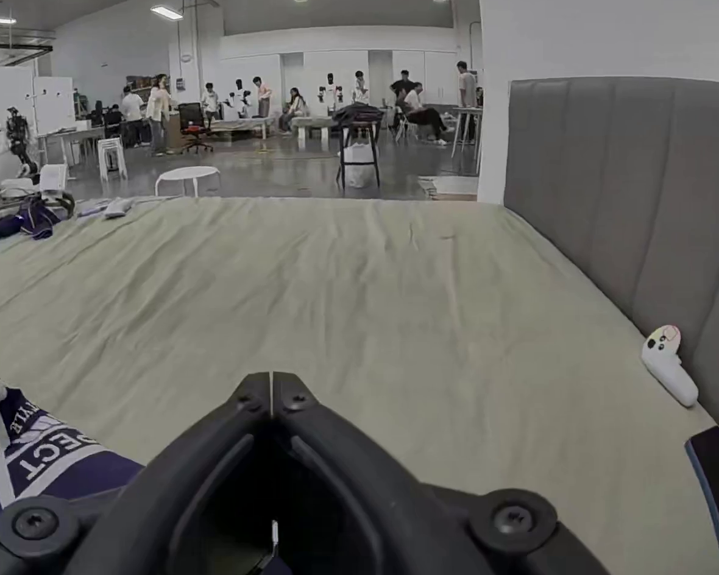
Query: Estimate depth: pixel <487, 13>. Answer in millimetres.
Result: 1076
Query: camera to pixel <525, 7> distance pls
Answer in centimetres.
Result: 79.0
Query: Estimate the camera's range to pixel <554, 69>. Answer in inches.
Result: 29.2
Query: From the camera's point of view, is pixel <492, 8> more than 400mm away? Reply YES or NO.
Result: YES
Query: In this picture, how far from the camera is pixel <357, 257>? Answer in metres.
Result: 0.675
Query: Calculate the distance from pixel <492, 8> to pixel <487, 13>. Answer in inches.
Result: 2.2
